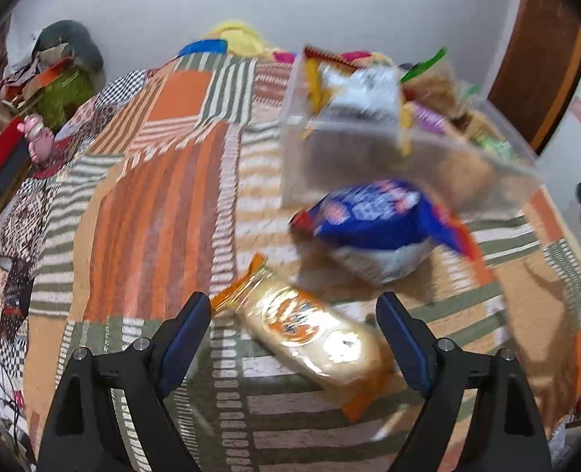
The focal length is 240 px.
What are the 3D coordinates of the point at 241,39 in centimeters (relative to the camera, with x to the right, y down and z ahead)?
(-15.3, -59.1, 53.8)

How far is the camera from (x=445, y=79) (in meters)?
0.161

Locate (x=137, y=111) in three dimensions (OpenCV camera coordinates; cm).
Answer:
(-32.2, -25.7, 37.8)

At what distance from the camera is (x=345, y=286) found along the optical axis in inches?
5.63

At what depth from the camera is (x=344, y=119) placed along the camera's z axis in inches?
5.25

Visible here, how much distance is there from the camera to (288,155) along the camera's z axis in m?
0.148

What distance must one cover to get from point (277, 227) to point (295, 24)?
4.788 feet

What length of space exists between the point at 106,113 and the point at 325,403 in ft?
3.255

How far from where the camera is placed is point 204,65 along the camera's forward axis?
449mm

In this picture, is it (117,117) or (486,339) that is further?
(117,117)

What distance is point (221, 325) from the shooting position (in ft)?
0.468

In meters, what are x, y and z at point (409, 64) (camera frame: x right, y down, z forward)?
(0.815, -1.181, 1.198)

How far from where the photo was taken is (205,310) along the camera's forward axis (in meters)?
0.103

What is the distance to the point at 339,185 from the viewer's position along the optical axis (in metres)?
0.170

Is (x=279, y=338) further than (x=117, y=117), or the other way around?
(x=117, y=117)

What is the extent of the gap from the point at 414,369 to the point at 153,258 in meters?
0.181

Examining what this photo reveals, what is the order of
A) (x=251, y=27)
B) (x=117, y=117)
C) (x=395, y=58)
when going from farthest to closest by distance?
(x=395, y=58) → (x=251, y=27) → (x=117, y=117)

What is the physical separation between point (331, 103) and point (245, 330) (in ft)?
0.500

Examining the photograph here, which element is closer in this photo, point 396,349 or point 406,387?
point 396,349

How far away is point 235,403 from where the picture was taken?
0.114 metres

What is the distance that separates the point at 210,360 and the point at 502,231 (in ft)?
0.890

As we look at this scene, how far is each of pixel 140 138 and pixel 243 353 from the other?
404mm

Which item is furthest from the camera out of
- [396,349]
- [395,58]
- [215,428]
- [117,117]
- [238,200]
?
[395,58]
